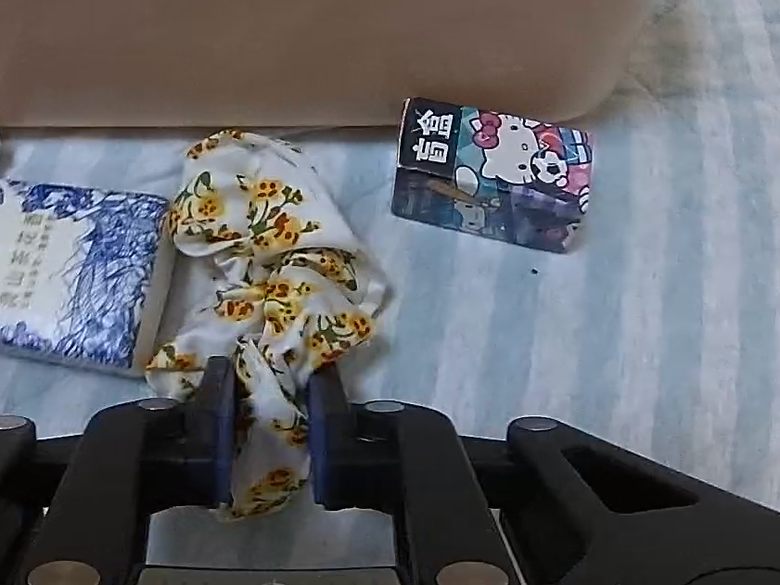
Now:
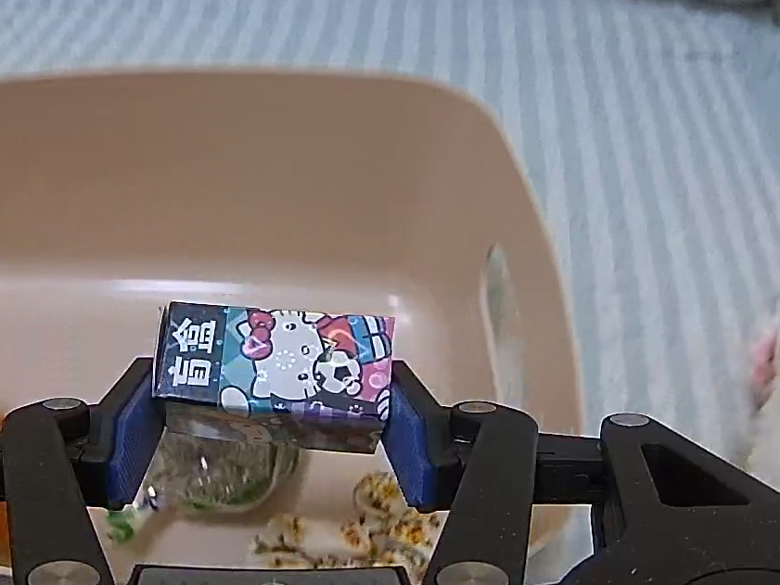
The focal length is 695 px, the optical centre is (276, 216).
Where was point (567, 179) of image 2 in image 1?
out of view
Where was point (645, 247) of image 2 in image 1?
out of view
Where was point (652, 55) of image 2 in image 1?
out of view
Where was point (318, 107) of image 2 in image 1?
out of view
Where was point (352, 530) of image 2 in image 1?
out of view
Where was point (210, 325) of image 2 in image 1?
moved
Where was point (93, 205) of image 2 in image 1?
out of view
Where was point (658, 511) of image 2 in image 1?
on the gripper
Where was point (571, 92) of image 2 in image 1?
out of view
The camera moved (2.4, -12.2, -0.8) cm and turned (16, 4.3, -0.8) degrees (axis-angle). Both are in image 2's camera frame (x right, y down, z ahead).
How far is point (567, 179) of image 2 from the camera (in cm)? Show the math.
Match in image 1: out of view, so can't triangulate
Depth ≈ 38.1 cm
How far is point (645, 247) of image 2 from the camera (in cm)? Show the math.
Match in image 1: out of view, so can't triangulate
Depth ≈ 34.1 cm
